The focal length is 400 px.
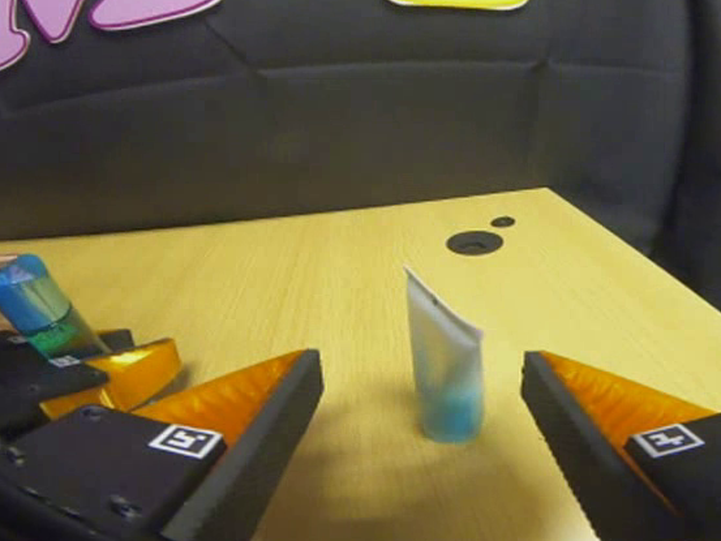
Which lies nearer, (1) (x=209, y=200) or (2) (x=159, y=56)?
(2) (x=159, y=56)

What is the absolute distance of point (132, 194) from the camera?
445 mm

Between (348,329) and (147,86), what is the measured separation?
36.6 cm

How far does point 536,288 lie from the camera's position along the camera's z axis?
298 millimetres

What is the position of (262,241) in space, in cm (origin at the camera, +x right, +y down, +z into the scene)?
(-11.0, -3.4, 43.4)

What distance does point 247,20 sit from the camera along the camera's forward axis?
1.016 feet

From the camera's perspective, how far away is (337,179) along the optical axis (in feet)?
1.531

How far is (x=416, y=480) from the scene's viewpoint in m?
0.163

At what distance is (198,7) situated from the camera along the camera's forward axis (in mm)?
287

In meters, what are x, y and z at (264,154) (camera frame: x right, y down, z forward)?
(-0.115, -0.148, 0.430)

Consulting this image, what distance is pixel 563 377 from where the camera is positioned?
0.381 feet

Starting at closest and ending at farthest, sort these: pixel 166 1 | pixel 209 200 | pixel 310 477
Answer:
pixel 310 477 → pixel 166 1 → pixel 209 200

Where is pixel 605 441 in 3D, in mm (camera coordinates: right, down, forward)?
(58, 52, 74)

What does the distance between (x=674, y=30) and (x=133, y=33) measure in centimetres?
71.5

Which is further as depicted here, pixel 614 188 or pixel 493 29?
pixel 614 188

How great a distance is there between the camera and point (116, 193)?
44.0cm

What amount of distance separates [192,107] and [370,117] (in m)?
0.207

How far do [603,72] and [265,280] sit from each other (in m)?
0.493

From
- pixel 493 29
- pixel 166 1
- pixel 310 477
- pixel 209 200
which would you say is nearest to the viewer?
pixel 310 477

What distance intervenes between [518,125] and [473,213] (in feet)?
0.455

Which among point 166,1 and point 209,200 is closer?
point 166,1

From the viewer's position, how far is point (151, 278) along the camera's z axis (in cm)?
37.4

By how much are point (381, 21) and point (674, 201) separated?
581 mm
